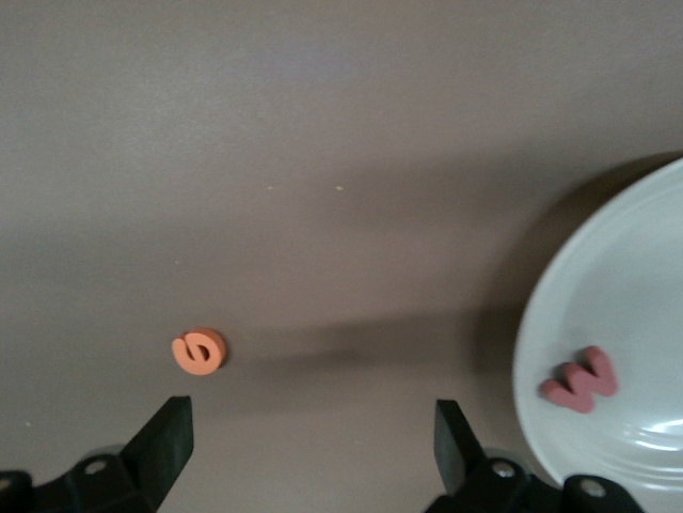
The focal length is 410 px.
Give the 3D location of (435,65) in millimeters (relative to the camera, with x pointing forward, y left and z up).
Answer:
(180, -40, 84)

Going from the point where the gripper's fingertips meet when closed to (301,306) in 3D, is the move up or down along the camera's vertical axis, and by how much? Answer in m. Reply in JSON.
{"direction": "up", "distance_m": 0.035}

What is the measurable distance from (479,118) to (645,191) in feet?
0.245

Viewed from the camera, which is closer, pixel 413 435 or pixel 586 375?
pixel 586 375

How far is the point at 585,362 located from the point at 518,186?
0.098 meters

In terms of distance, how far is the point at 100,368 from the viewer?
0.236m

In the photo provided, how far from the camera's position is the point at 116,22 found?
18.4cm

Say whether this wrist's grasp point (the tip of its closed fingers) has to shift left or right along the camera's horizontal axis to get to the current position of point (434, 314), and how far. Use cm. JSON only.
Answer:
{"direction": "right", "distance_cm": 5.7}

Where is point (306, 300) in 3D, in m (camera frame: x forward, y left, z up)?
(0.215, 0.019, -0.022)

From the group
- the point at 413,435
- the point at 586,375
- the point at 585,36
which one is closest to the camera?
the point at 585,36

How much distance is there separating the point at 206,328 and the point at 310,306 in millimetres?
59

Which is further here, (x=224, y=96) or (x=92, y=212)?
(x=92, y=212)

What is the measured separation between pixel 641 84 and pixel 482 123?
6.8 centimetres

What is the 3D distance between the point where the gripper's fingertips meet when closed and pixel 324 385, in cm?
6.6

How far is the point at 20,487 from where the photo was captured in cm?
9.9

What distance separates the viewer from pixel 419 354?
0.718 feet

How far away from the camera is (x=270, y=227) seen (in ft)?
0.673

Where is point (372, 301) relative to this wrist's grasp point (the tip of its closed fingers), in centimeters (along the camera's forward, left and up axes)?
(4.9, -2.6, 3.7)

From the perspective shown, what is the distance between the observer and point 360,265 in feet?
0.681

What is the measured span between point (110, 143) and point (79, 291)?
8.3 cm

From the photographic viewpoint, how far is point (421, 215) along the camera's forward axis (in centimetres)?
19.8

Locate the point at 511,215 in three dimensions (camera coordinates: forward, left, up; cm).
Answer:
(19.5, -7.9, 2.0)

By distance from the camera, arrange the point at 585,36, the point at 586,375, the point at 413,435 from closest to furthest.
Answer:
the point at 585,36 → the point at 586,375 → the point at 413,435

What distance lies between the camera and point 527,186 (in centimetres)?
19.1

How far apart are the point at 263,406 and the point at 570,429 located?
16.7cm

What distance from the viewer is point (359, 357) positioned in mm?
222
